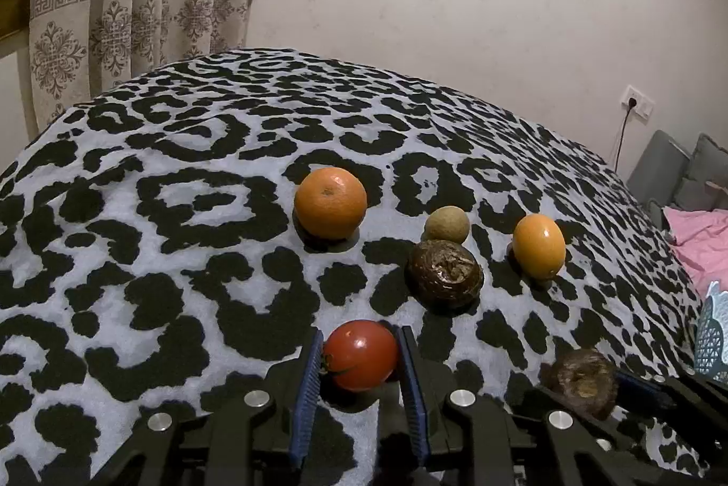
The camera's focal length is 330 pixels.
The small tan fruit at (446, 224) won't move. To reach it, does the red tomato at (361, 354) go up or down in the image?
up

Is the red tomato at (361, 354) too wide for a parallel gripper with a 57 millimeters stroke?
no

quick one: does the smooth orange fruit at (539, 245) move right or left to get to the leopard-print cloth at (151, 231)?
left

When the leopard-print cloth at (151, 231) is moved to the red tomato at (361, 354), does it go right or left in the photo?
right

